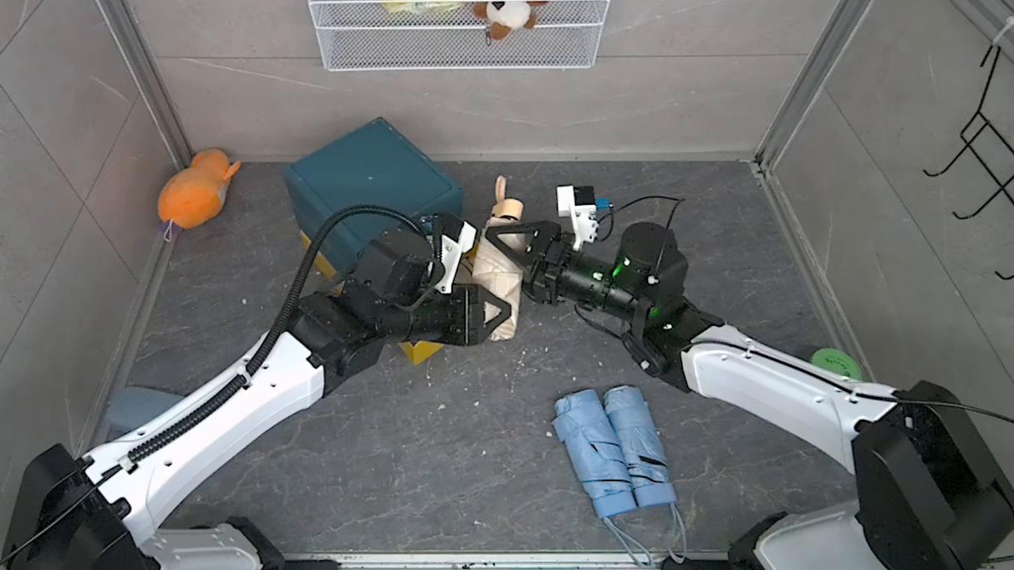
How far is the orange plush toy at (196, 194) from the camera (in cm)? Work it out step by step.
True span ~ 11.1 cm
Endpoints: (174, 172), (217, 216)
Apparent span = sqrt((217 - 174)**2 + (216 - 172)**2) = 62 px
Focal length ~ 610 px
Distance = focal length * true span / apparent span = 610 * 11.1 / 62 = 109.2 cm
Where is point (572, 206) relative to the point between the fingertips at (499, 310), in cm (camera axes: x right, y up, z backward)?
9.0, 12.8, -0.2
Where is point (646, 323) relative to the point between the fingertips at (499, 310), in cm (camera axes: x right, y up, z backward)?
15.0, 0.1, 9.6
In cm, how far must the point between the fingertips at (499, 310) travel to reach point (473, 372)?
23.2
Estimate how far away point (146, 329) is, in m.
1.021
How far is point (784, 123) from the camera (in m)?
1.190
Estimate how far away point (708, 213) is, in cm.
114.6
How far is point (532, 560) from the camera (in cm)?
78.0
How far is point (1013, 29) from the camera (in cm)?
70.6
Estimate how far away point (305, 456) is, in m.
0.862
